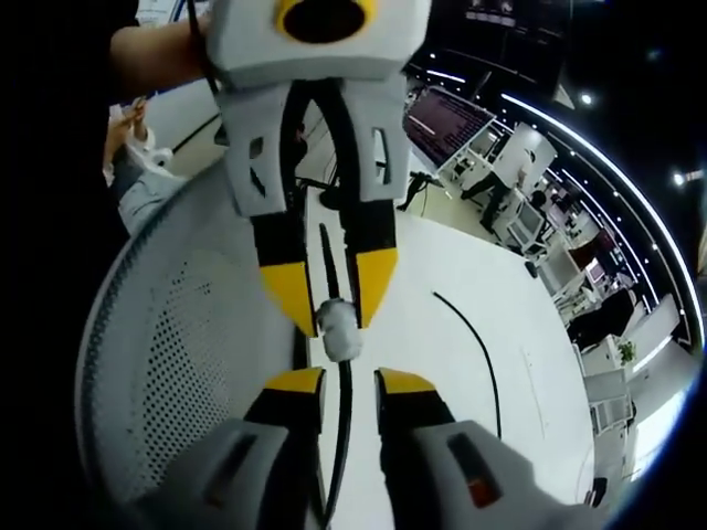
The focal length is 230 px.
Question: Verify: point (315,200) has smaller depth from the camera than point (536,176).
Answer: yes

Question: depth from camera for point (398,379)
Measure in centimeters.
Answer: 9.3 cm

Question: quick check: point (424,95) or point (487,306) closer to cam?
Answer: point (487,306)

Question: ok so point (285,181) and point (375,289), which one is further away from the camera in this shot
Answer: point (375,289)

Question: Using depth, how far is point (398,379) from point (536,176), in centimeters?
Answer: 439.2 cm

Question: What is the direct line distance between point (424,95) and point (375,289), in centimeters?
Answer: 85.9 cm

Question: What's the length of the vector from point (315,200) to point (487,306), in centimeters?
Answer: 51.8 cm

